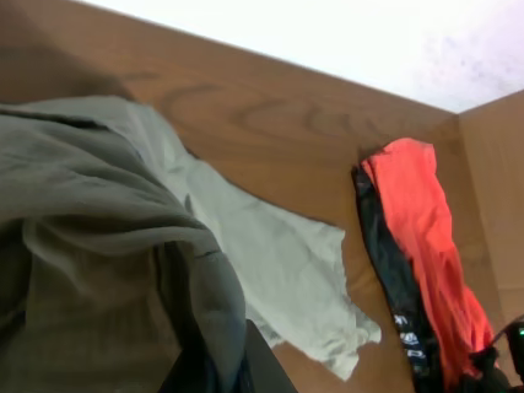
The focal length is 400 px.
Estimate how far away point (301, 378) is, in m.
0.487
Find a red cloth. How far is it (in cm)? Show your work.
Location: (401, 167)
Opposite edges: (392, 143), (470, 353)
Size in pixels = √((470 − 392)² + (353 − 143)²) = 224 px
Real size ≈ 36.1 cm
Distance = focal length × real size / size in pixels = 400 × 36.1 / 224 = 64.5 cm
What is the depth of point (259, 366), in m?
0.071
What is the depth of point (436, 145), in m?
0.844
